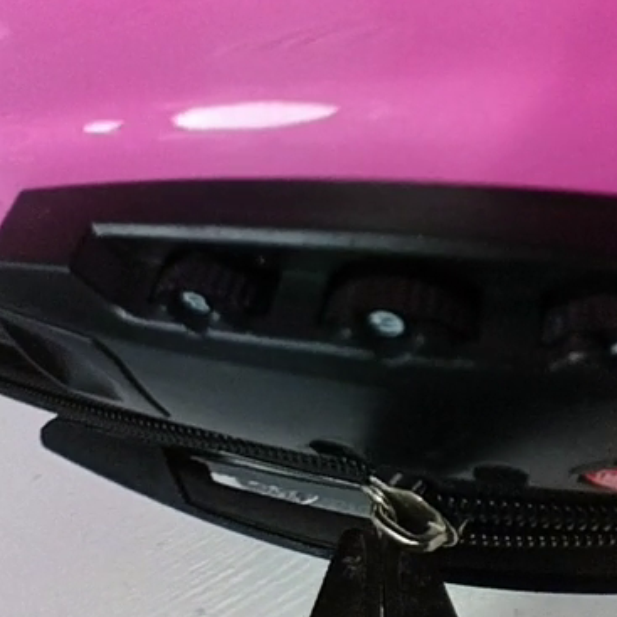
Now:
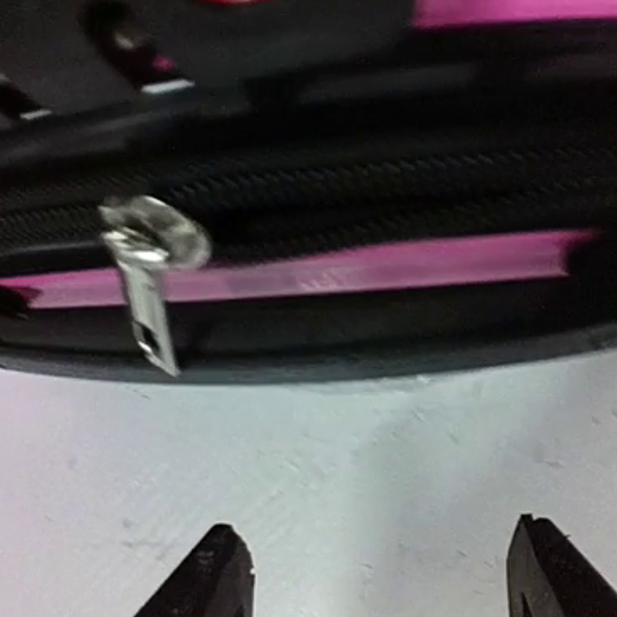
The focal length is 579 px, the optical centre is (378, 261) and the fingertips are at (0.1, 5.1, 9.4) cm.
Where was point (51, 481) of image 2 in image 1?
[136, 554]
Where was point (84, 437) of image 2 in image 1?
[178, 525]
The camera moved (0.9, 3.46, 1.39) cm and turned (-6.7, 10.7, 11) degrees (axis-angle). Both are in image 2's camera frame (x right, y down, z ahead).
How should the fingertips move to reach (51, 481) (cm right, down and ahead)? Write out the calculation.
In image 1: (136, 554)
Lens distortion: too large to triangulate
Estimated depth ≈ 18.3 cm
Right of the camera ≈ -12.3 cm
Down from the camera ≈ 8.3 cm
Offset = (right, down, depth) - fingertips = (-12.3, 8.3, 18.3) - (0.1, 5.1, 9.4) = (-12.4, 3.2, 8.9) cm
Is that point where the fingertips would close? no
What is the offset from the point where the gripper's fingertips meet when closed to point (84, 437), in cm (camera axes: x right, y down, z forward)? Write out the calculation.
In image 1: (178, 525)
Lens distortion: too large to triangulate
Estimated depth ≈ 18.8 cm
Right of the camera ≈ -10.8 cm
Down from the camera ≈ 6.5 cm
Offset = (right, down, depth) - fingertips = (-10.8, 6.5, 18.8) - (0.1, 5.1, 9.4) = (-10.9, 1.4, 9.4) cm
Is that point where the fingertips would close? no
